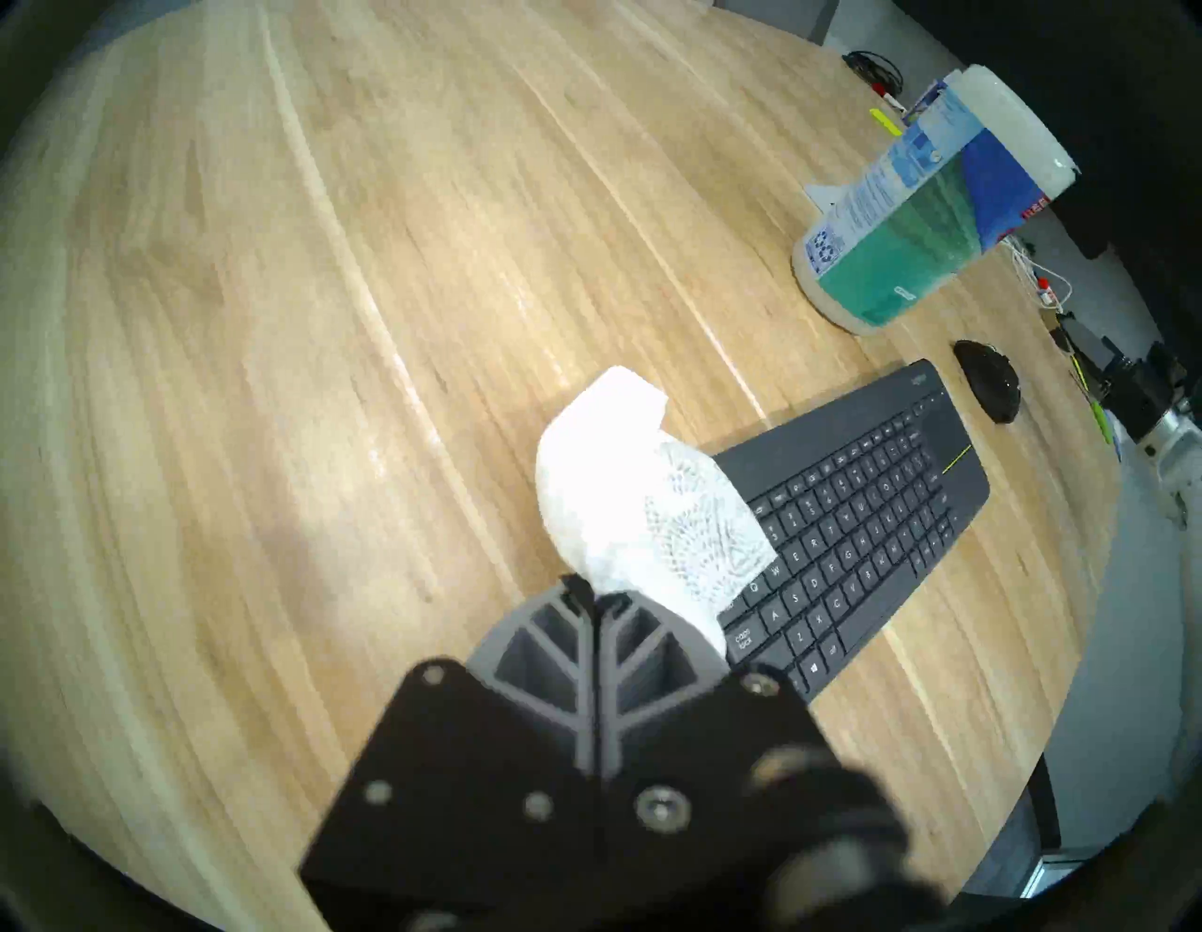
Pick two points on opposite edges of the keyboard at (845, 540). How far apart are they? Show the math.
Real span ≈ 13.7 cm
Edge pixels: (789, 421), (884, 624)
Apparent span = √((884 − 789)² + (624 − 421)²) = 224 px
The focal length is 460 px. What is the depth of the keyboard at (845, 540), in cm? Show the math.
Distance = focal length × real span ÷ apparent span = 460 × 13.7 ÷ 224 = 28.1 cm
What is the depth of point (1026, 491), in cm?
42.8
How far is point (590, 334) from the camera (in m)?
0.270
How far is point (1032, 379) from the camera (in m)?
0.563
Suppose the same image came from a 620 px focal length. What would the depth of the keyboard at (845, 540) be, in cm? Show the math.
Distance = focal length × real span ÷ apparent span = 620 × 13.7 ÷ 224 = 37.9 cm
